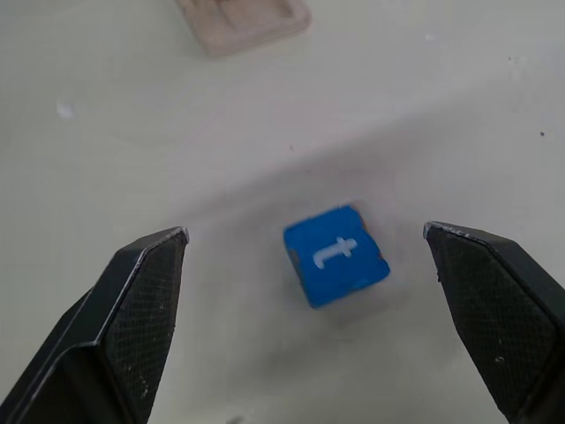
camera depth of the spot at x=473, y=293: 7.9 cm.
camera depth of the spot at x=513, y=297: 6.5 cm.
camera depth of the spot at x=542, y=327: 6.0 cm.
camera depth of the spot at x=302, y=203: 13.4 cm.
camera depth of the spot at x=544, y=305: 6.0 cm.
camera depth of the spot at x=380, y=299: 11.5 cm.
